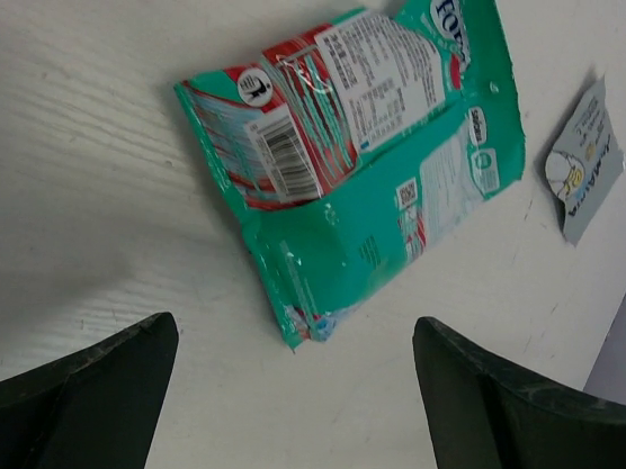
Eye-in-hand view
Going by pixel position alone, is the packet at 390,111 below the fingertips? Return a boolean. false
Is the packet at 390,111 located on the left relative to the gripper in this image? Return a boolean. false
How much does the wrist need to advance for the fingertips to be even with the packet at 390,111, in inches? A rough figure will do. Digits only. 4
